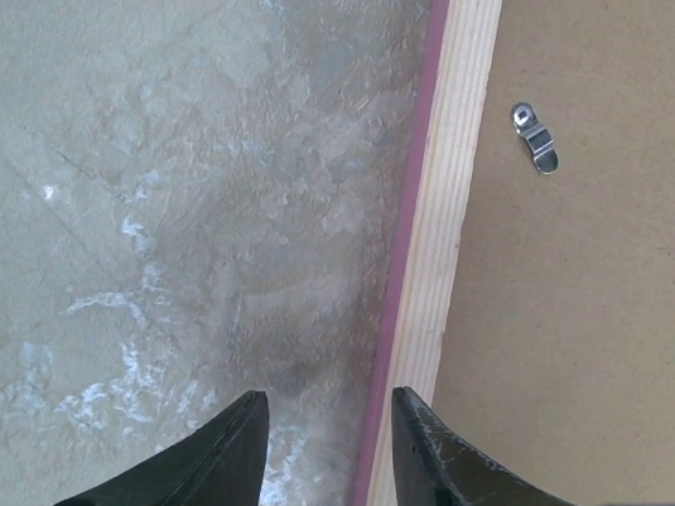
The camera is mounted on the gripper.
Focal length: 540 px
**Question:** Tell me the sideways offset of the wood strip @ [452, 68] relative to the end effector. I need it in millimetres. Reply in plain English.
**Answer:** Measured sideways from the fingers, the position of the wood strip @ [452, 68] is 36 mm right.

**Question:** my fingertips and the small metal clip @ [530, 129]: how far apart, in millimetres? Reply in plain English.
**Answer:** The gap between the jaw tips and the small metal clip @ [530, 129] is about 102 mm.

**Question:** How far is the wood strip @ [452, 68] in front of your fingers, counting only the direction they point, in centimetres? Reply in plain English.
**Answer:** For the fingertips to be even with the wood strip @ [452, 68], the arm must advance 8.0 cm.

